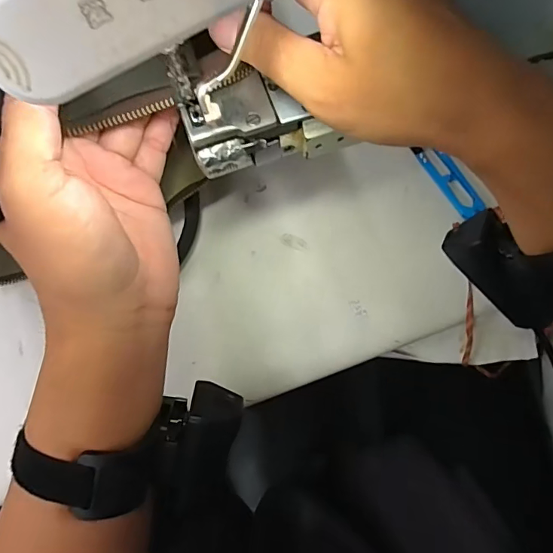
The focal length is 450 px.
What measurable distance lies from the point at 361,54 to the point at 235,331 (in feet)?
0.72

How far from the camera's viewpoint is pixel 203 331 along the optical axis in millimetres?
337

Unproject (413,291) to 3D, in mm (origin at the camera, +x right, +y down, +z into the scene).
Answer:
(102, 11, 327)

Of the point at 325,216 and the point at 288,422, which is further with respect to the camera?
the point at 288,422

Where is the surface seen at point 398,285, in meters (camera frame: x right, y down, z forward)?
(0.091, 0.006, 0.330)

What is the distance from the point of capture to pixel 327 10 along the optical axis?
173 millimetres

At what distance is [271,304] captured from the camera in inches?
13.44

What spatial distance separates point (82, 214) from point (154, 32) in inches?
3.83

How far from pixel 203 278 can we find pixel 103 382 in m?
0.14

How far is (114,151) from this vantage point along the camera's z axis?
24.0 cm

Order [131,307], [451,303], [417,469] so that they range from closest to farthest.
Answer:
[131,307], [451,303], [417,469]

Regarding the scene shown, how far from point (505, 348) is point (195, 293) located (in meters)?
0.25

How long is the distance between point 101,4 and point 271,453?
0.93 meters

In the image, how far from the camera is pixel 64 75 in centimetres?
11.0

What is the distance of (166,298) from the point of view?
0.23 m

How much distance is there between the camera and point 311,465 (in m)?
0.89

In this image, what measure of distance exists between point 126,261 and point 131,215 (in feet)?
0.14

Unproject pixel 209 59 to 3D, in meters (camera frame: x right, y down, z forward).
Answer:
(-0.031, -0.102, 0.215)

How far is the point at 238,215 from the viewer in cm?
35.5

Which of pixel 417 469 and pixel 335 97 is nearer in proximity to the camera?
pixel 335 97

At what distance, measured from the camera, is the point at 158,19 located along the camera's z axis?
10.9 centimetres

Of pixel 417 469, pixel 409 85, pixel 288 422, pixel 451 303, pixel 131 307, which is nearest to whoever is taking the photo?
pixel 409 85

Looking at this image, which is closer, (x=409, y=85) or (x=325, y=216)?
(x=409, y=85)
